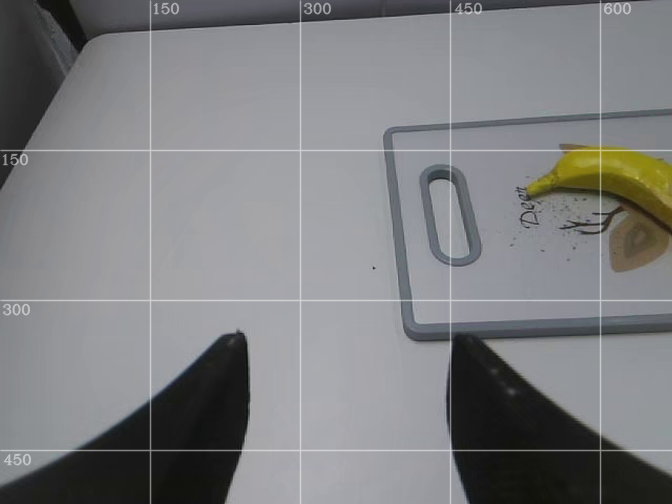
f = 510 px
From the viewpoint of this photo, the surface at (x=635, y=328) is 363 millimeters away.
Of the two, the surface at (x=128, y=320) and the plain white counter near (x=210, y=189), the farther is the plain white counter near (x=210, y=189).
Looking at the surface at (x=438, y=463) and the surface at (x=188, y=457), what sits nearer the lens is the surface at (x=188, y=457).
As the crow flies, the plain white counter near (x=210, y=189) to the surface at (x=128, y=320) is 142 millimeters.
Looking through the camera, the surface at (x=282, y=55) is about 609 millimeters away.
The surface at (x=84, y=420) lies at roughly 349 millimeters from the camera.
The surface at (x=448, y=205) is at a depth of 444 millimeters.
